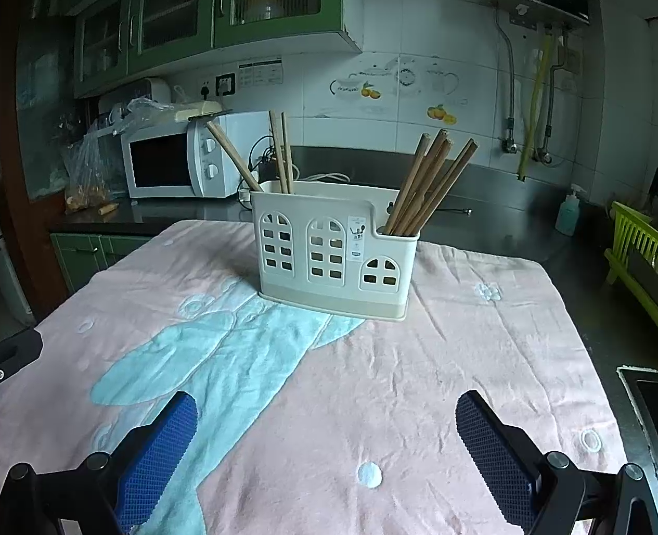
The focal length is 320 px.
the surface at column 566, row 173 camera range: 86.9 centimetres.
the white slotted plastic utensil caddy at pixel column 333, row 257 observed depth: 35.9 centimetres.
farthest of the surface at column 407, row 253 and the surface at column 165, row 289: The surface at column 165, row 289.
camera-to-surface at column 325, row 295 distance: 38.4 centimetres.
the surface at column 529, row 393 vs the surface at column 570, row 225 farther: The surface at column 570, row 225.
